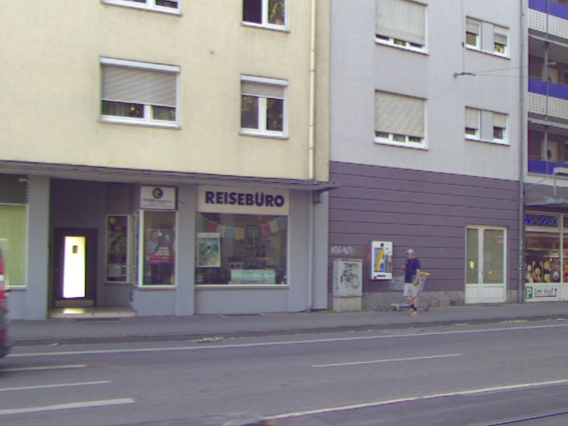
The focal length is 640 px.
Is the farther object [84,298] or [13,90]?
[84,298]

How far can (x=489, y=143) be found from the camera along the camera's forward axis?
20.6 metres

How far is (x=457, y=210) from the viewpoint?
19785 mm

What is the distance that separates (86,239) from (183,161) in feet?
13.0

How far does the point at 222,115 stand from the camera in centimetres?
1659

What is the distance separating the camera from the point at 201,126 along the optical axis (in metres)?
16.4

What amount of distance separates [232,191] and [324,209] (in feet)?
8.61

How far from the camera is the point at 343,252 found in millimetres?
17344

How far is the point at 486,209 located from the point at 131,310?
37.9 ft

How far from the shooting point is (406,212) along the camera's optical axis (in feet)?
62.0

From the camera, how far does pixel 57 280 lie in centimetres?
1766

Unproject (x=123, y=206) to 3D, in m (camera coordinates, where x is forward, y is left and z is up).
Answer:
(17.91, 4.38, 0.16)

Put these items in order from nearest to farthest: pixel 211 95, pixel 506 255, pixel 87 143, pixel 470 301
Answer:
1. pixel 87 143
2. pixel 211 95
3. pixel 470 301
4. pixel 506 255

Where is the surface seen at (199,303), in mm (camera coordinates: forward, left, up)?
(16285, 2111, -2198)

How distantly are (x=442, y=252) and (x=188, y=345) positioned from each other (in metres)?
10.5

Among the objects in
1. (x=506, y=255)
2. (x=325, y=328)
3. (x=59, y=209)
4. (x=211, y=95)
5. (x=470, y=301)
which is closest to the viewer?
(x=325, y=328)

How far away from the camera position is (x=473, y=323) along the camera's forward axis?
49.6 ft

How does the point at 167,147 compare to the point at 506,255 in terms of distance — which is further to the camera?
the point at 506,255

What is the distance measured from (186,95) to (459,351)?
9.40 metres

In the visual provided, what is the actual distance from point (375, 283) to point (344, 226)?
6.19 ft

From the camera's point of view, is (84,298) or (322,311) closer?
(322,311)

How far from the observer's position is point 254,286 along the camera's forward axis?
16795 mm

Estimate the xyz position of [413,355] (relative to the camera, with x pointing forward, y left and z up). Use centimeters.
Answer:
(977, -200, -212)
